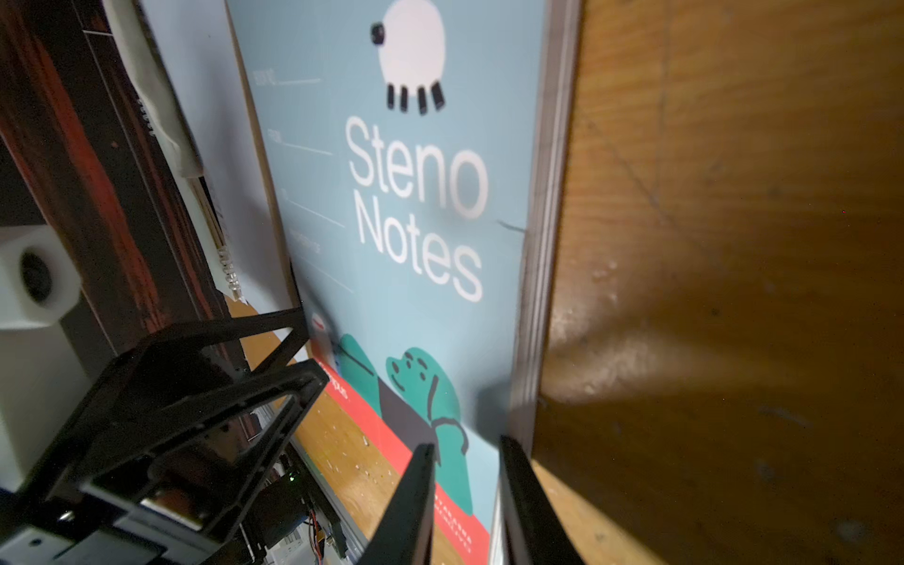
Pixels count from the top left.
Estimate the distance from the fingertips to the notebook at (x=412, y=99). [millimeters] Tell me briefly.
94 mm in a straight line.
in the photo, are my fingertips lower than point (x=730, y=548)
No.
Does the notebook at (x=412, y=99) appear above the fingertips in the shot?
Yes.
